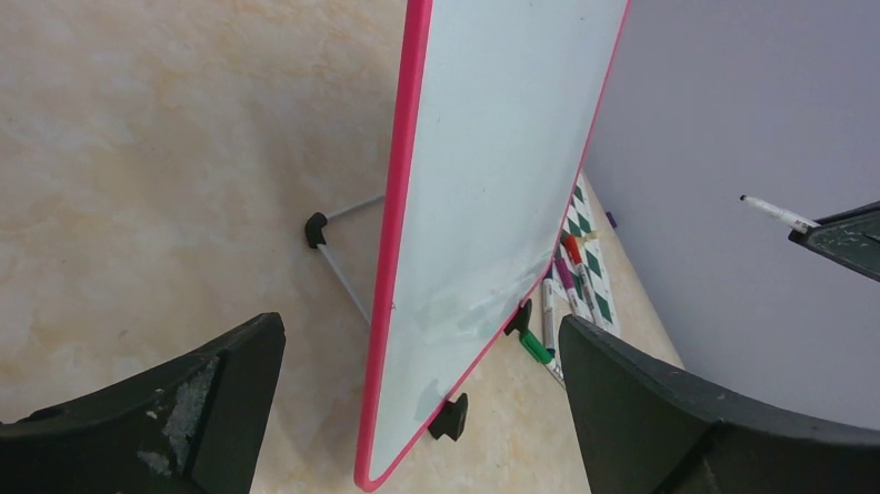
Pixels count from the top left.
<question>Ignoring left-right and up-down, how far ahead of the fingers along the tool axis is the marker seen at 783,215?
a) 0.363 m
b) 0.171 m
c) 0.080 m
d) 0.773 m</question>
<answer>b) 0.171 m</answer>
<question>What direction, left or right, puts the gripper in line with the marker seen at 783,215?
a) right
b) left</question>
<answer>a) right</answer>
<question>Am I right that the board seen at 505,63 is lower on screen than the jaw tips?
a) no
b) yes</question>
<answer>a) no</answer>
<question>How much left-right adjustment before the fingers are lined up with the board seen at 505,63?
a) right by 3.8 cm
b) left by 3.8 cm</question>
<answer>a) right by 3.8 cm</answer>
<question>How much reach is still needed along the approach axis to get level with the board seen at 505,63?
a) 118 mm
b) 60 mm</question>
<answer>a) 118 mm</answer>
